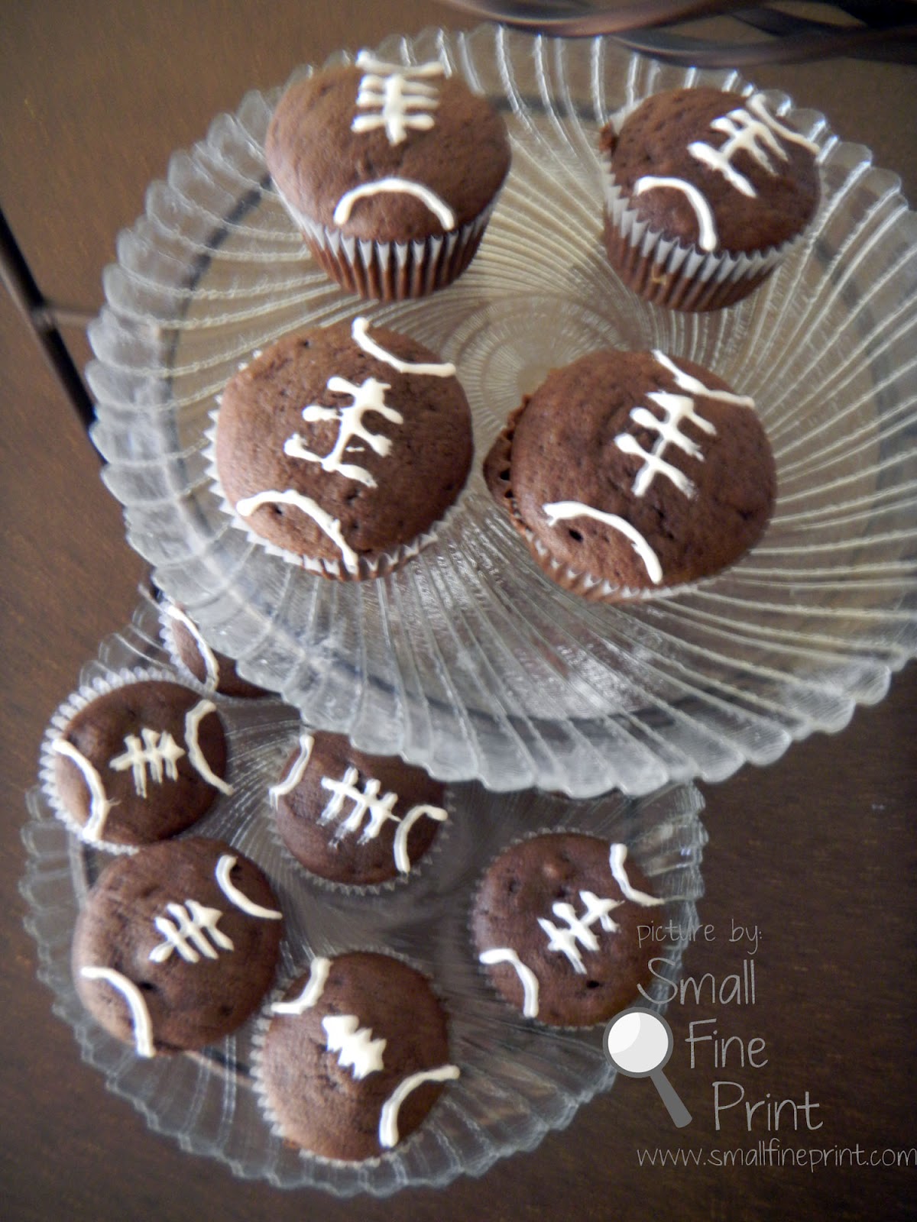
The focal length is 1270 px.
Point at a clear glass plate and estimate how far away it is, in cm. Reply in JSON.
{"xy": [330, 922], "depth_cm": 41.1}
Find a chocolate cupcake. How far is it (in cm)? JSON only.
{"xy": [633, 476], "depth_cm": 34.7}
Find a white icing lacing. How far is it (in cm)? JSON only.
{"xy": [721, 159], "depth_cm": 37.5}
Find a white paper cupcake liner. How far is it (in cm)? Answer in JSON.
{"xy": [309, 561], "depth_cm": 35.8}
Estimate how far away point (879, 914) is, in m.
0.434
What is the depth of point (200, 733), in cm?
41.1
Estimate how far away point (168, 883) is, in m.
0.393
